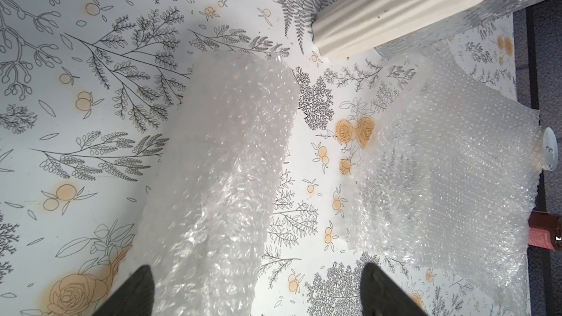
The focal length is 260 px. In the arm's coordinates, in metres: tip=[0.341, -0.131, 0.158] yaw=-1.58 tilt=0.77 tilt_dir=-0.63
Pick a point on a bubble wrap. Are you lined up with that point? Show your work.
Bubble wrap: at (202, 227)
Going straight down, the gripper lands at: (199, 235)
Error right in the image ≈ 0.002 m
Error up in the image ≈ 0.004 m
Image right, in the arm's axes = (cos(yaw), sin(yaw)) = (cos(-1.58), sin(-1.58)) = (-0.009, -1.000)
Image up, in the arm's axes = (-sin(yaw), cos(yaw)) = (1.000, -0.009)
Move = error right × image right + error up × image up = 0.002 × (-0.009, -1.000) + 0.004 × (1.000, -0.009) = (0.004, -0.002) m
Target = tip + move = (0.341, -0.131) + (0.004, -0.002) = (0.345, -0.133) m
Length of the move = √(0.004² + (-0.002)²) = 0.004 m
Lined up (within 0.02 m)? 0.004 < 0.02, so yes
